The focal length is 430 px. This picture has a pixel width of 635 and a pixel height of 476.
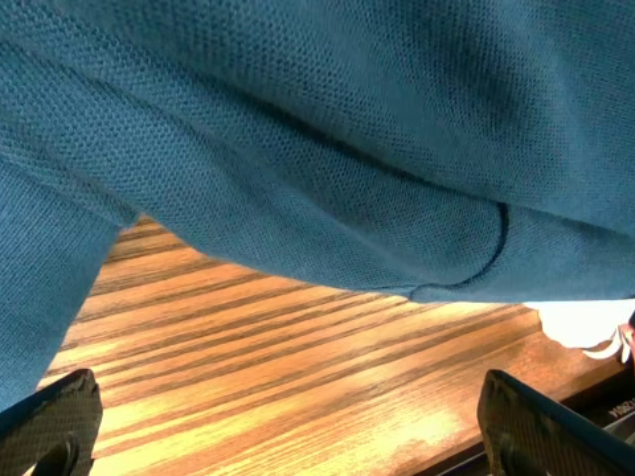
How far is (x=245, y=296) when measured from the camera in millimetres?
142

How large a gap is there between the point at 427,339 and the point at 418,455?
8.7 centimetres

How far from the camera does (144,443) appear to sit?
0.15m

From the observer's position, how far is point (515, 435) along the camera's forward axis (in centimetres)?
8.3

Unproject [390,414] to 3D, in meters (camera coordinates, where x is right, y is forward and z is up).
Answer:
(0.036, 0.213, -0.087)

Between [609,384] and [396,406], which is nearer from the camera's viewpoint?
[396,406]

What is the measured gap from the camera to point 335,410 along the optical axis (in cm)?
19.0

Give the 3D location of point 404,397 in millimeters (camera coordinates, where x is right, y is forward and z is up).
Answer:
(42, 211, -78)

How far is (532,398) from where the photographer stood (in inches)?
3.11

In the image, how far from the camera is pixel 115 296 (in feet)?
0.40

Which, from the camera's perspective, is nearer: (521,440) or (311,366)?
(521,440)

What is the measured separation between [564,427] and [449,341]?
0.467 feet

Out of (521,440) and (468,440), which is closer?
(521,440)

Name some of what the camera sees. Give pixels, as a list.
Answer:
- blue hem (400, 251)

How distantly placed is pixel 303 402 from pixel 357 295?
0.172ft

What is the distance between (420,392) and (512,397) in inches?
5.53

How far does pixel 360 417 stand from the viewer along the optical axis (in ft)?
0.66

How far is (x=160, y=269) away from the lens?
0.405 feet
